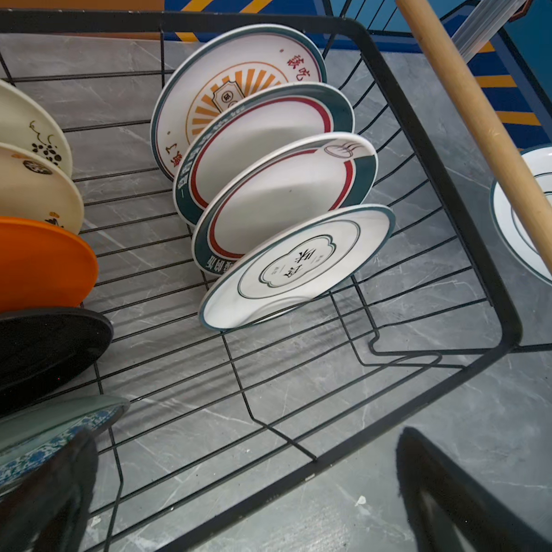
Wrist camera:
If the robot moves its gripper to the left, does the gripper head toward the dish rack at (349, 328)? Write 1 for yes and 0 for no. 0
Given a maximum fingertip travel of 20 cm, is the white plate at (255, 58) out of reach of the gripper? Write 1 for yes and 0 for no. 1
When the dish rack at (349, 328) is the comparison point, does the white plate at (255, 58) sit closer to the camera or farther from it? closer
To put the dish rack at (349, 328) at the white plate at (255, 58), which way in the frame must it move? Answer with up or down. up
